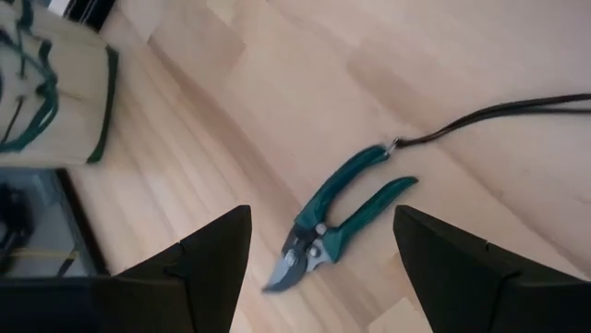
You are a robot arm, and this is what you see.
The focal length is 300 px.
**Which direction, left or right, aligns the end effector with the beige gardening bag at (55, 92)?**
left

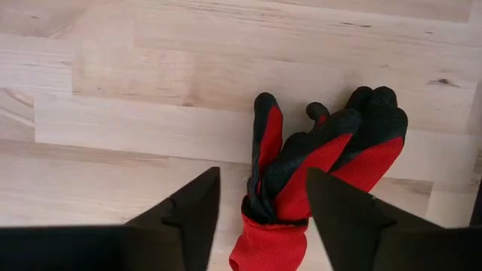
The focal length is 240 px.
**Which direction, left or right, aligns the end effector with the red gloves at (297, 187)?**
right

